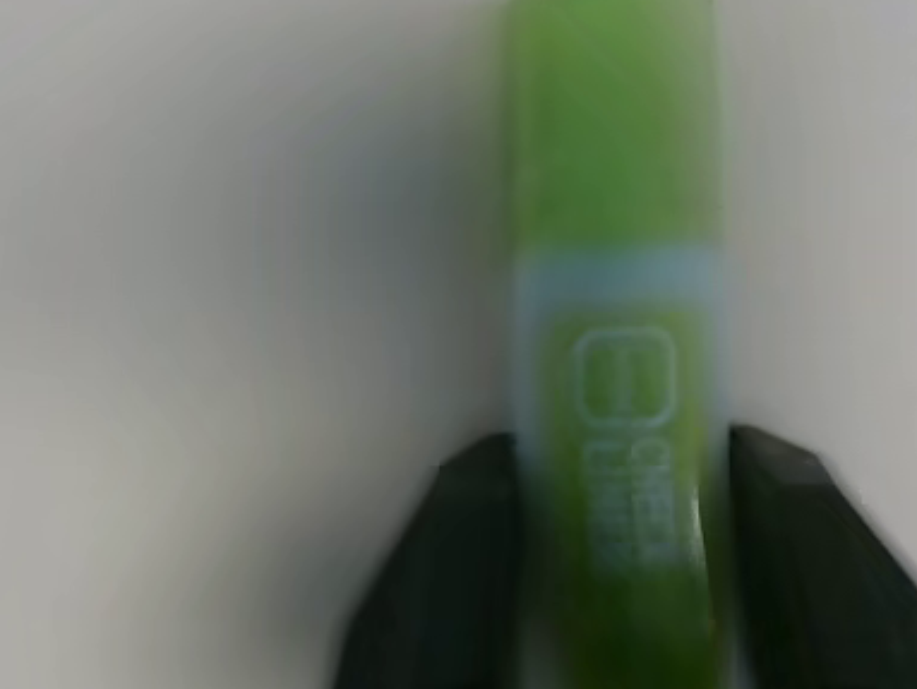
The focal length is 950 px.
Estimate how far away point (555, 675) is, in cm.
10.6
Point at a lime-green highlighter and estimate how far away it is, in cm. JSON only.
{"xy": [615, 133], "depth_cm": 10.7}
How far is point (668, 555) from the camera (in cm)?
10.5
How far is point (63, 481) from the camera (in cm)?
12.1
